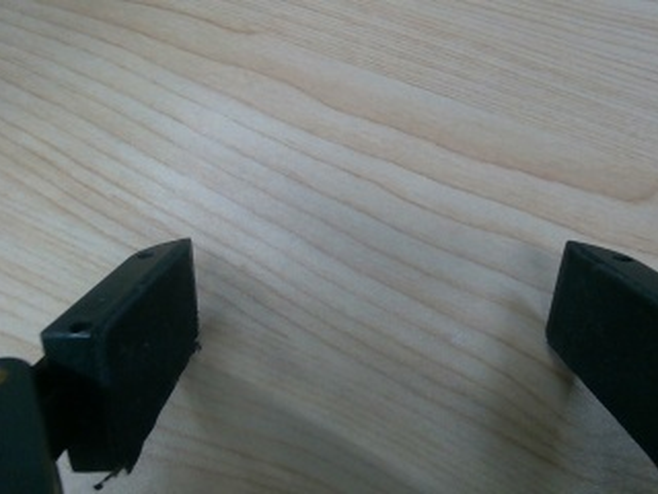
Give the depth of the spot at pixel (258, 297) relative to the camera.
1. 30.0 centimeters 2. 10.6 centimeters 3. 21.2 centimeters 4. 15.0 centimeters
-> 2
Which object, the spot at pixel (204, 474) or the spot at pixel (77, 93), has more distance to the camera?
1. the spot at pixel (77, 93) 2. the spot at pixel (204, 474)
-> 1
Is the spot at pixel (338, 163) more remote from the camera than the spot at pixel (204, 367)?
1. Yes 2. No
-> 1
